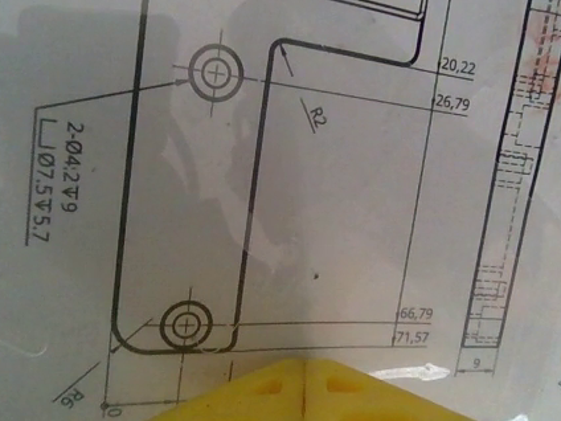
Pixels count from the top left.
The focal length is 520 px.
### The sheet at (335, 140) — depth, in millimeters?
Approximately 86 millimeters.

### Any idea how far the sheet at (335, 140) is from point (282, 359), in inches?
1.5 inches or so.

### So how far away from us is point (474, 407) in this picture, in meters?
Estimated at 0.107 meters.

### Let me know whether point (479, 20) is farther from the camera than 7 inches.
no

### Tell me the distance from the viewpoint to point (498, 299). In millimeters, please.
Its depth is about 104 millimeters.

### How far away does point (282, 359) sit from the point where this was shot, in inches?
Point (282, 359) sits about 3.5 inches away.

